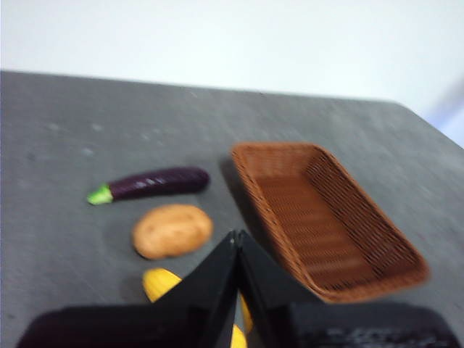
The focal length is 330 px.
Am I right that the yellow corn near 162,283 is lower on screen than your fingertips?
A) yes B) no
A)

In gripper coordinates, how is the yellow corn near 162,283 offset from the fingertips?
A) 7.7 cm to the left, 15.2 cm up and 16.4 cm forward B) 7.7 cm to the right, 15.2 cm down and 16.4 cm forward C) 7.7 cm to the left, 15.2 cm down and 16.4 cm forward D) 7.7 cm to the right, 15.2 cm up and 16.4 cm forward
C)

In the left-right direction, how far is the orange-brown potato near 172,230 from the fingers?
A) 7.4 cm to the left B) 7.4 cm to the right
A)

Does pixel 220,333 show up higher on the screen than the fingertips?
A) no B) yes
A)

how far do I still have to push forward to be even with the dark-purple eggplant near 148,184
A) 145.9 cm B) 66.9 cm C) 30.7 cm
C)

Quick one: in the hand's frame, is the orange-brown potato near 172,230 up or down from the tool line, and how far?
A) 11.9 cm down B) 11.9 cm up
A)

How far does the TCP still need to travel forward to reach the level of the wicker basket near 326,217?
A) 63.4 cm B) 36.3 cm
B)

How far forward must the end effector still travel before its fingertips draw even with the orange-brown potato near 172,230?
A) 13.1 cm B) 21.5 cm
B)

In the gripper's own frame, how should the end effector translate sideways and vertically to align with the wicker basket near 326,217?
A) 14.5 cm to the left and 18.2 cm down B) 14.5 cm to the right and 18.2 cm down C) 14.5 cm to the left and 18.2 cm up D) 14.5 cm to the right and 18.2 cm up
B)

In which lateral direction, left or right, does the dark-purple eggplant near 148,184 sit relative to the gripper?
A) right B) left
B)

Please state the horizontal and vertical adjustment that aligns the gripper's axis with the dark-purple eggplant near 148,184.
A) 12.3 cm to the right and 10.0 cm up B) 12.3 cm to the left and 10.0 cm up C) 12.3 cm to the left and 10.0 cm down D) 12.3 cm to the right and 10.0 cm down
C)

